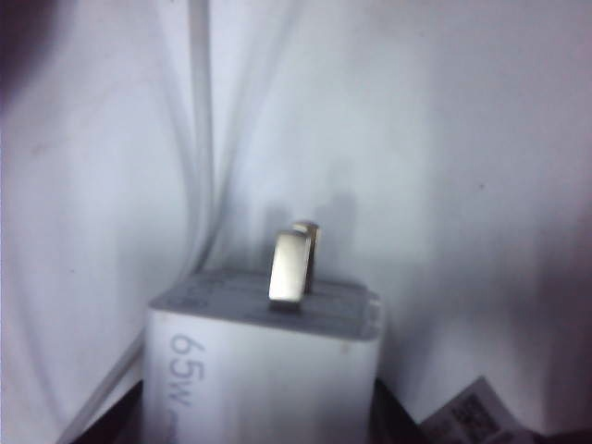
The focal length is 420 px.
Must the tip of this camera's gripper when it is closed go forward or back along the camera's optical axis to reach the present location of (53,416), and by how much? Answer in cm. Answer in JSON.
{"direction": "forward", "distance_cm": 2.8}

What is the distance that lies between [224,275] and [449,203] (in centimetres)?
5.6

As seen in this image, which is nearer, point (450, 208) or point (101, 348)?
point (450, 208)

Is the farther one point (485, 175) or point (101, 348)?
point (101, 348)

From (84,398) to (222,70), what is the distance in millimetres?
98

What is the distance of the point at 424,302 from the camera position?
0.321 feet

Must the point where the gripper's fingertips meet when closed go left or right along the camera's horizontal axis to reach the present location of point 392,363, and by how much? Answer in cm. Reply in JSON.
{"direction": "right", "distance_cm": 3.1}

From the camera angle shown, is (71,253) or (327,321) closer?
(327,321)

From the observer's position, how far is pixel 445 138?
0.09 metres

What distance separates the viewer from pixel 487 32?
8.9 cm

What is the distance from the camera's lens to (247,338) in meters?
0.08

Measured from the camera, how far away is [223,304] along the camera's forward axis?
8.4cm

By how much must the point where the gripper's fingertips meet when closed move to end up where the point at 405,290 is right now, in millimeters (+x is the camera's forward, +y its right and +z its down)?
(3, 33, -21)

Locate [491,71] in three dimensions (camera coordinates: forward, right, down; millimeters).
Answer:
(90, 40, -32)

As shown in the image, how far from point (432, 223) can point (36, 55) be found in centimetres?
10.8

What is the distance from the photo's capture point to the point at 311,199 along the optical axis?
0.10 meters

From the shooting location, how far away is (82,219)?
113 millimetres

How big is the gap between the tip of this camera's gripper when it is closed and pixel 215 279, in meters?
0.03

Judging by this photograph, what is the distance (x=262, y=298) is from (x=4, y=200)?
0.08m

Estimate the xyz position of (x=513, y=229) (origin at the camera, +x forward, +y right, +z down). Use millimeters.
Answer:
(92, 46, 2)

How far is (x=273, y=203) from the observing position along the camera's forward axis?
102 millimetres

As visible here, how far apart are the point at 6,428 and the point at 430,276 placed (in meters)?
0.13

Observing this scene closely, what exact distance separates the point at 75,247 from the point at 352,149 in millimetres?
79

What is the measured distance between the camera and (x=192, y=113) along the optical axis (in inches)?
4.07

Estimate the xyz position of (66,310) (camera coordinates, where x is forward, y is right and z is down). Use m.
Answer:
(0.118, -0.065, 0.025)
